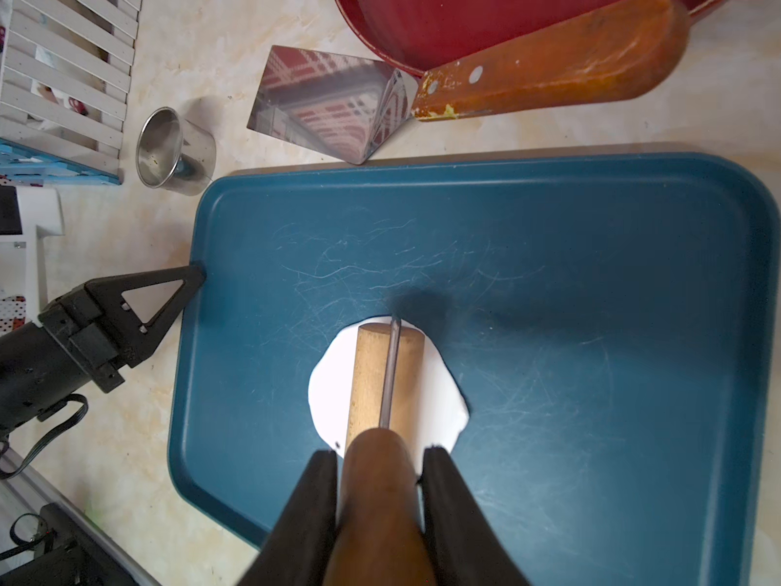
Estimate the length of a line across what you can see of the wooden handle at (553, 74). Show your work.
Actual size ≈ 2.9 cm
Opposite edges: (538, 30), (565, 105)
Apparent size = √((565 - 538)² + (105 - 30)²) = 80 px
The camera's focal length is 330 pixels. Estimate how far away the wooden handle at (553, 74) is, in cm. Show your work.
Distance = focal length × actual size / apparent size = 330 × 2.9 / 80 = 12.0 cm
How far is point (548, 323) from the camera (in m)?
0.178
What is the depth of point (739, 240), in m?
0.145
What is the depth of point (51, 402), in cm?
24.2
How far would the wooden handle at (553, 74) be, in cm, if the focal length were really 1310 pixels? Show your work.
Distance = focal length × actual size / apparent size = 1310 × 2.9 / 80 = 47.5 cm
